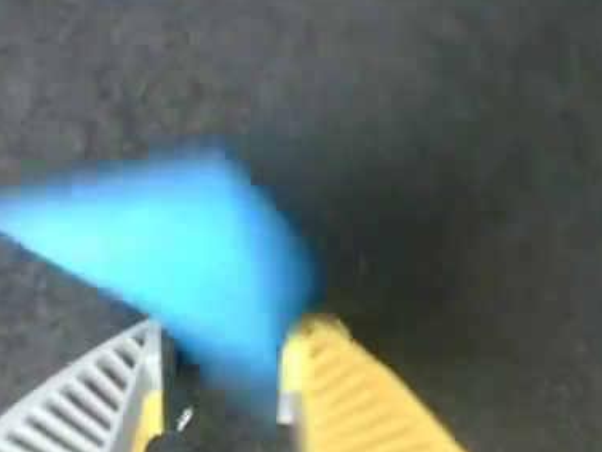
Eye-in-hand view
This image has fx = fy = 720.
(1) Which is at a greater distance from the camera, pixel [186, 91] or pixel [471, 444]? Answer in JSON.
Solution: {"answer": "pixel [471, 444]"}
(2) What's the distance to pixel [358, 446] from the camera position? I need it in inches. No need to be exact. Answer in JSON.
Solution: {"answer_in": 4}
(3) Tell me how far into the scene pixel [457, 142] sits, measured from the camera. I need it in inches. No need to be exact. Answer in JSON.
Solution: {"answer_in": 4}
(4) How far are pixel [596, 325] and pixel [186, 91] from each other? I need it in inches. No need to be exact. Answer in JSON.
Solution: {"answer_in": 3}
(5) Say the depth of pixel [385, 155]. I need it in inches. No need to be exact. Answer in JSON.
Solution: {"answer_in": 4}
